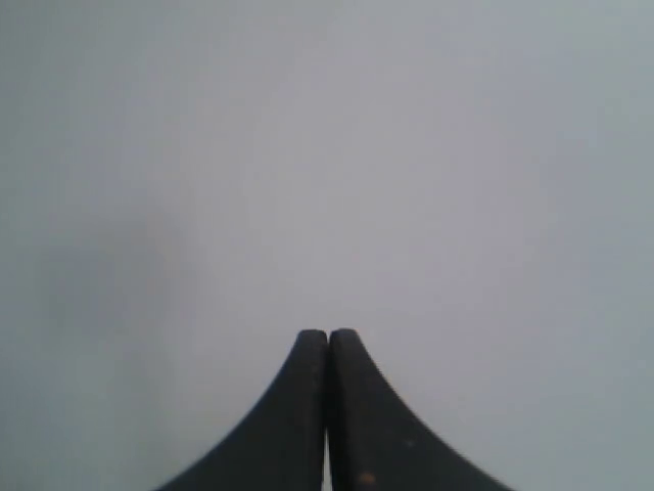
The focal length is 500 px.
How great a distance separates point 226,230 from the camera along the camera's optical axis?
45.2 cm

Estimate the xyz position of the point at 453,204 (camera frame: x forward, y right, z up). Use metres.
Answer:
(0.444, 0.112, 0.019)

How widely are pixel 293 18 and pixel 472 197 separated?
0.748 feet

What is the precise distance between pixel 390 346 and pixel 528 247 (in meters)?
0.147

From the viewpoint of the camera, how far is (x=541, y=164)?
0.441 metres

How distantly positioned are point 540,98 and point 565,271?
0.496 ft

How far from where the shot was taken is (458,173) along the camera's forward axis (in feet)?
1.461

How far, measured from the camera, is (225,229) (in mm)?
453

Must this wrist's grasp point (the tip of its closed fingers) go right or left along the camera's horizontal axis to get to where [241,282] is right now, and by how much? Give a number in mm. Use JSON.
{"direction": "left", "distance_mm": 74}

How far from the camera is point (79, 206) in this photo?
0.467 meters

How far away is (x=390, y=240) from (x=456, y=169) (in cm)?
8.6

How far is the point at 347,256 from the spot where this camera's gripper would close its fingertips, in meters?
0.327

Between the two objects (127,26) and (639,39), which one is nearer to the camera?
(639,39)

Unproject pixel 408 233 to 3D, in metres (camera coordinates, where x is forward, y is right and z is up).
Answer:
(0.445, 0.073, -0.007)

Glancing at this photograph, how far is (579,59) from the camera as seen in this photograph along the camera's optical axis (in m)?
0.440

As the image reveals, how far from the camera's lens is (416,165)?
448mm

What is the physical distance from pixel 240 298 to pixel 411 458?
0.392 metres

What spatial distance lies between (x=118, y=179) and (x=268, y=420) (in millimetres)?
433

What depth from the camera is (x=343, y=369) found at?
95 mm

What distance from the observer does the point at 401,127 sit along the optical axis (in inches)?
17.73

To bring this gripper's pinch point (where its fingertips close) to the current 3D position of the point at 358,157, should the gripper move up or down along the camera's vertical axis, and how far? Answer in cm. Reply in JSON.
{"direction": "up", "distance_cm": 9.4}

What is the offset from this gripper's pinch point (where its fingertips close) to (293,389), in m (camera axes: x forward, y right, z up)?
(-0.032, -0.005, 0.003)

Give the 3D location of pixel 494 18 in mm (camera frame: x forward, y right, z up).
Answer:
(448, 148, 182)
